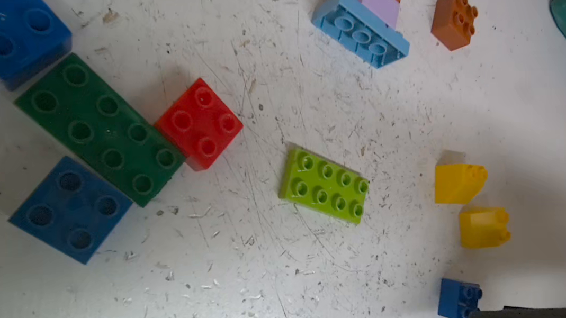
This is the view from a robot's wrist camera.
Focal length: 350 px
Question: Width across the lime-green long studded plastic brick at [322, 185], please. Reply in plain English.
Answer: The true width of the lime-green long studded plastic brick at [322, 185] is 0.031 m.

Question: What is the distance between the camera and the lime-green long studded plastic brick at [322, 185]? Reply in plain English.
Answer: The distance between the camera and the lime-green long studded plastic brick at [322, 185] comes out to 0.231 m.

